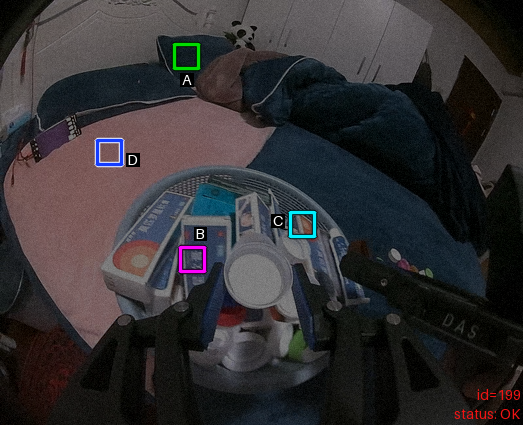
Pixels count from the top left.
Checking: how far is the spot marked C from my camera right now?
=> The spot marked C sits about 21.9 cm away.
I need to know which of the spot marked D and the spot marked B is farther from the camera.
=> The spot marked D is the farther one.
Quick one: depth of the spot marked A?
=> It's roughly 69.8 cm from the lens.
